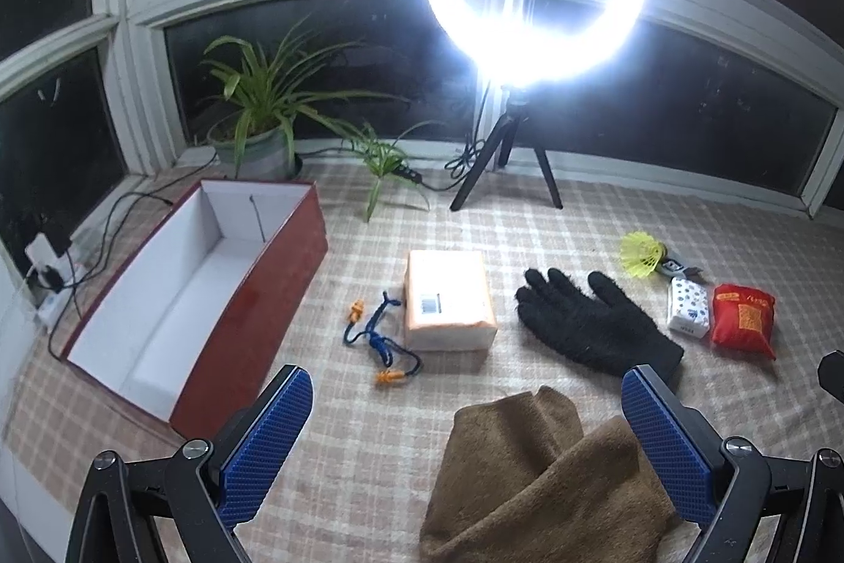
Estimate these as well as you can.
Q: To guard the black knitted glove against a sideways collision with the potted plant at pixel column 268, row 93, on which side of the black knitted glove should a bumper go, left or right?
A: Left
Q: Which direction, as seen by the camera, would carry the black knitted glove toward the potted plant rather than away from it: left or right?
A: Left
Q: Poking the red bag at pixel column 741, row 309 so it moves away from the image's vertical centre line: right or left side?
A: Left
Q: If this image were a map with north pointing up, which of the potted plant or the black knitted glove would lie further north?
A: The potted plant
